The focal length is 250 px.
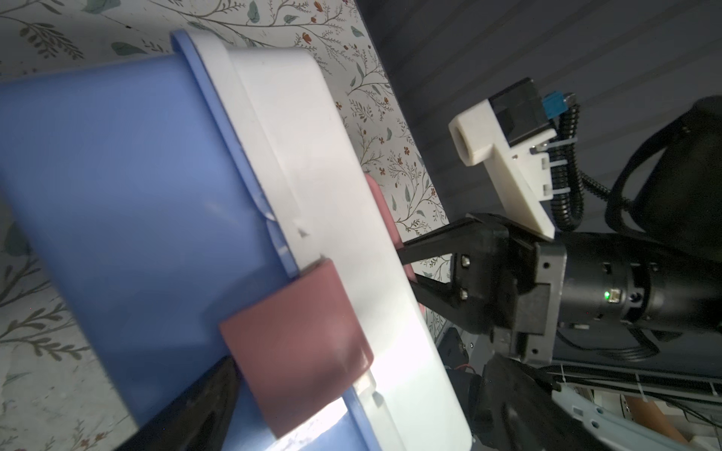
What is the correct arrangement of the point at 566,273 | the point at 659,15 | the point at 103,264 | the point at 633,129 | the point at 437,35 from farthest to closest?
1. the point at 437,35
2. the point at 633,129
3. the point at 659,15
4. the point at 566,273
5. the point at 103,264

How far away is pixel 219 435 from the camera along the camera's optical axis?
82 millimetres

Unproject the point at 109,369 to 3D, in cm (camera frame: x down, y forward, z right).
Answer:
(4.1, 7.7, -7.7)

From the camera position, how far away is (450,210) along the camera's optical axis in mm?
605

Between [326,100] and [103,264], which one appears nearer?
[103,264]

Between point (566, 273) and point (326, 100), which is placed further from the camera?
point (566, 273)

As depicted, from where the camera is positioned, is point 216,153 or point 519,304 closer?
point 216,153

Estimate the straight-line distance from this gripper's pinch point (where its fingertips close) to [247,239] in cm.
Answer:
6.2

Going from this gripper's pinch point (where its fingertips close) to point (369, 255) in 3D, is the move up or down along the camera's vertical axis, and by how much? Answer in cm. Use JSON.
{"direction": "up", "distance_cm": 3.7}

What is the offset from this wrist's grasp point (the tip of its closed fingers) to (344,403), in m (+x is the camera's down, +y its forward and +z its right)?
(0.017, 0.010, -0.006)

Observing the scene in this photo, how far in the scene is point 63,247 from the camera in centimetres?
7.6

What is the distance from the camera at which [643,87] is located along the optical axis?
1.151ft

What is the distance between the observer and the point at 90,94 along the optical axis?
3.27 inches

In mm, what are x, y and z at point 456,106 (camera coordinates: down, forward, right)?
(-221, 507, 190)

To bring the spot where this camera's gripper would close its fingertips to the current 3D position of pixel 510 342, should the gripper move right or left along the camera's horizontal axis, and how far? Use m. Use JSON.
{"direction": "right", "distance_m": 0.084}

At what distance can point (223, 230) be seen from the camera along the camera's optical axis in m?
0.094

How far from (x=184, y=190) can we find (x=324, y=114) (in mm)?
68

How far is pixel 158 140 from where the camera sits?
3.51 inches

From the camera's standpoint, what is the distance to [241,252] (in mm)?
95

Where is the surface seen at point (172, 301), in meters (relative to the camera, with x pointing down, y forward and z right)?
(0.024, 0.085, -0.063)

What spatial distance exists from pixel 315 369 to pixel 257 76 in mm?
111

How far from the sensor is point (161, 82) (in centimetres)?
9.1

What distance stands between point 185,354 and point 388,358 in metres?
0.081

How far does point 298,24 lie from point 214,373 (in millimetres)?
419

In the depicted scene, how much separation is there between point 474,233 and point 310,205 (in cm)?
10.5

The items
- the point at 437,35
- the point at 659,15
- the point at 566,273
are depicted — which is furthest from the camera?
the point at 437,35

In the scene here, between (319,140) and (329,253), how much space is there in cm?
5.0
